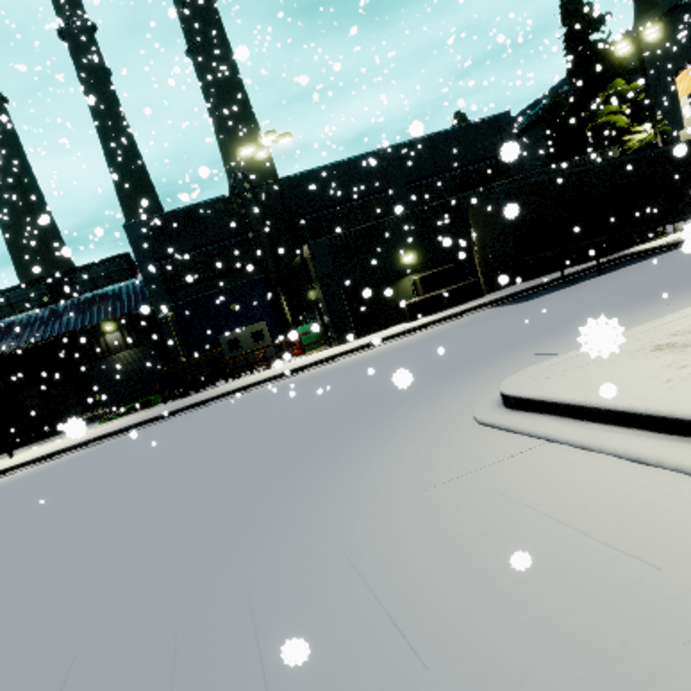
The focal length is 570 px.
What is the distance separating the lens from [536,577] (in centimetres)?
334

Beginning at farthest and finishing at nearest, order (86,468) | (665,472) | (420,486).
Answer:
(86,468), (420,486), (665,472)

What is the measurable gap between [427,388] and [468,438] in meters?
4.04

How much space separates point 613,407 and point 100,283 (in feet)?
141

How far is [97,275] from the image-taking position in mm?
42619

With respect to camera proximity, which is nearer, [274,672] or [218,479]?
[274,672]

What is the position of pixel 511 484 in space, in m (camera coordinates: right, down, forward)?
(1.41, 1.22, 4.86)

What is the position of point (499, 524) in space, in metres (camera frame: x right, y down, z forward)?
(1.14, 1.35, 4.18)

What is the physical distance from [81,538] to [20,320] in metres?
35.3

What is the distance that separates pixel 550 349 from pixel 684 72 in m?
28.0

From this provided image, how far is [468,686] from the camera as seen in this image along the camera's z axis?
2554 millimetres

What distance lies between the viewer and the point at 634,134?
35797 mm

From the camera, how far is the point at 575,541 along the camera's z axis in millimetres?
3620

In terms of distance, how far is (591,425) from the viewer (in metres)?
5.52

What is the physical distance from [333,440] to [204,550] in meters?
3.57

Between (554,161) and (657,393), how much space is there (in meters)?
57.8

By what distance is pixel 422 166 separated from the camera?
124 ft

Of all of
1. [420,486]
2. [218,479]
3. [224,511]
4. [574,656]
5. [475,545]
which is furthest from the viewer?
[218,479]

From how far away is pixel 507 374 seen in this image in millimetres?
9721

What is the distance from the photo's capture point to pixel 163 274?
33.9m

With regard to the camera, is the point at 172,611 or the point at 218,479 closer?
the point at 172,611

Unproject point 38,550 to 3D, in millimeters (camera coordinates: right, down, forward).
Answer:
(-4402, 2949, 7598)

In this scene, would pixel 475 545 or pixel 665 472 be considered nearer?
pixel 475 545
